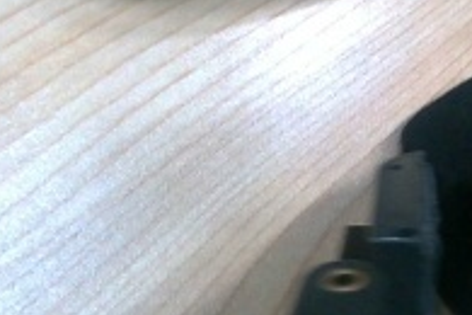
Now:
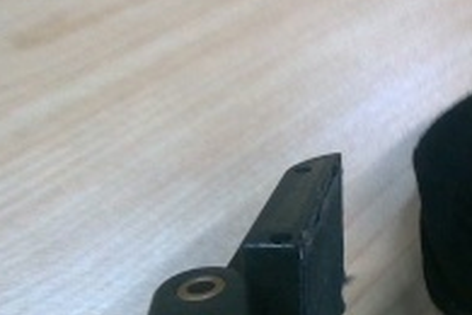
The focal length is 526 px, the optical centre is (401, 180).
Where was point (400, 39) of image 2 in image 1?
out of view
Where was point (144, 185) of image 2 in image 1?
out of view
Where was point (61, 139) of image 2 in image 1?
out of view
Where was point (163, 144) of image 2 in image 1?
out of view
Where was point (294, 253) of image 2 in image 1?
on the gripper
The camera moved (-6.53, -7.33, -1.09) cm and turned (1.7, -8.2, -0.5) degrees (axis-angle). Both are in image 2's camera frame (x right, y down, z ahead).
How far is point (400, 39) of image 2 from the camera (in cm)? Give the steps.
In image 1: out of view, so can't triangulate
Estimated depth ≈ 16.7 cm
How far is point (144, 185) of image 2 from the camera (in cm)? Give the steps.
In image 1: out of view, so can't triangulate
Estimated depth ≈ 13.6 cm
